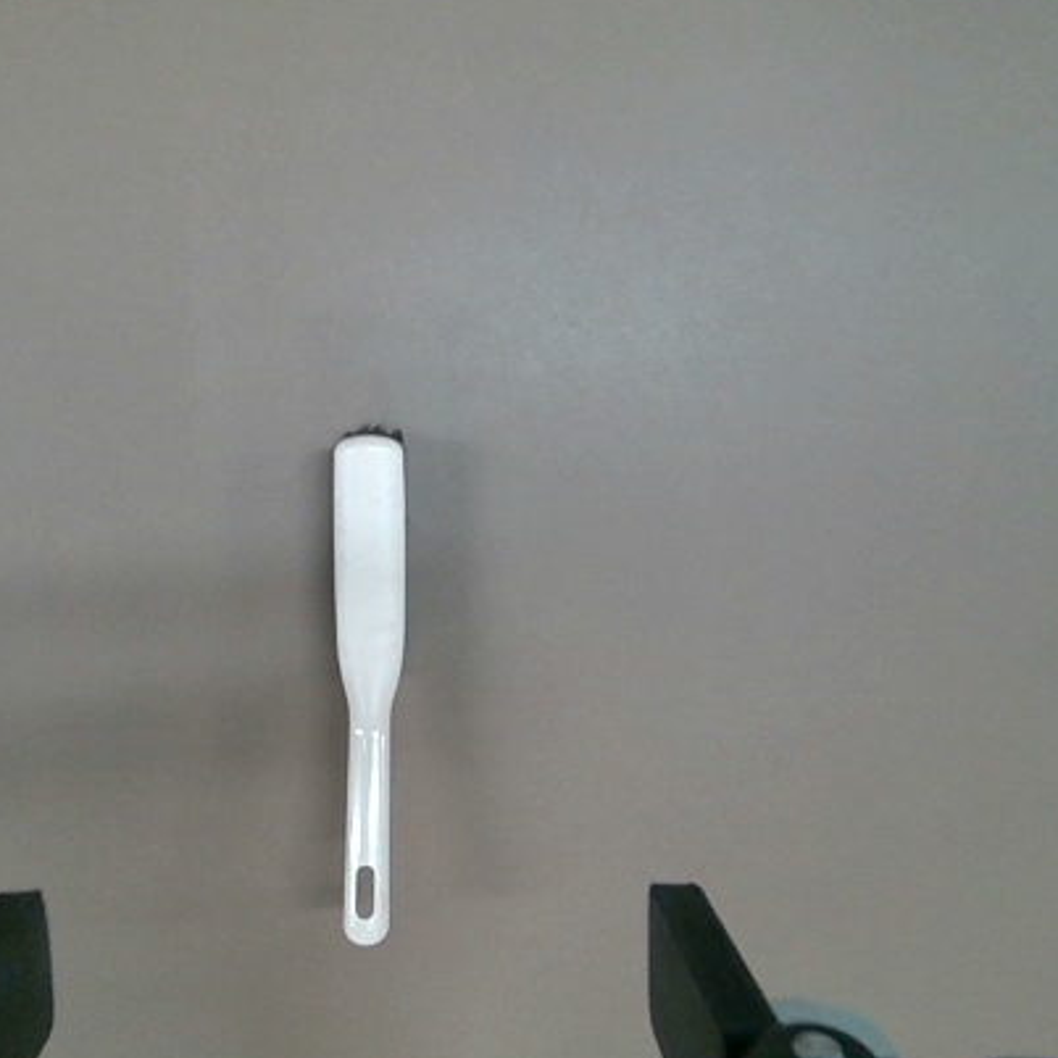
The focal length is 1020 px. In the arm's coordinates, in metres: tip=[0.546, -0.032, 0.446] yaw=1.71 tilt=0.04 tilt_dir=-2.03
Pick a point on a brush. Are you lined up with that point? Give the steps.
Brush: at (369, 609)
Going straight down, the gripper lands at: (415, 562)
Gap right in the image: about -0.024 m
Gap up in the image: about -0.020 m
Image right, in the arm's axes = (cos(yaw), sin(yaw)) = (cos(1.71), sin(1.71)) = (-0.139, 0.990)
Image up, in the arm's axes = (-sin(yaw), cos(yaw)) = (-0.990, -0.139)
Move = gap right * image right + gap up * image up = -0.024 * (-0.139, 0.990) + (-0.020) * (-0.990, -0.139) = (0.023, -0.021) m
New position = tip + move = (0.546, -0.032) + (0.023, -0.021) = (0.569, -0.053) m
Length of the move = sqrt(0.023^2 + (-0.021)^2) = 0.031 m
Lined up (within 0.02 m)? 0.031 >= 0.02, so no
